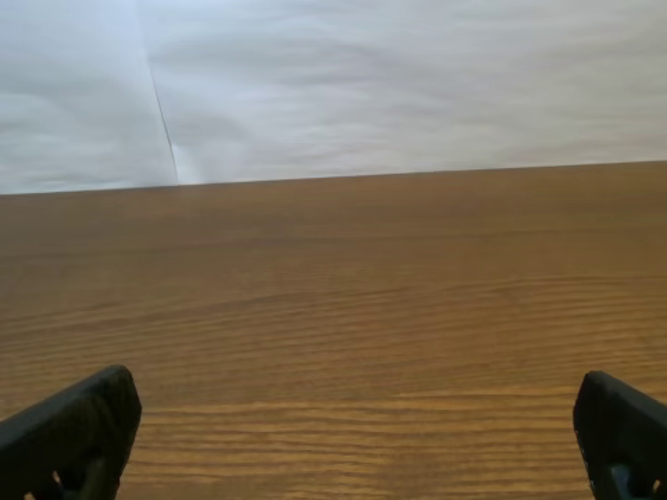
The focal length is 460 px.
Give me the depth of the spot at pixel (x=263, y=324).
39.0 cm
Estimate depth: the spot at pixel (x=398, y=402).
31.1 cm
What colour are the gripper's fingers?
Black
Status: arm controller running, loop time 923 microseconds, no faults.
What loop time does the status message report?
923 microseconds
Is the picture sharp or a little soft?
A little soft
The spot at pixel (x=388, y=388) nearer to the lens than the spot at pixel (x=141, y=279)? (yes/no)
yes
What's the z-distance of the white wall near (x=467, y=85) from the camera?
57.7 cm
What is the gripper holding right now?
Nothing
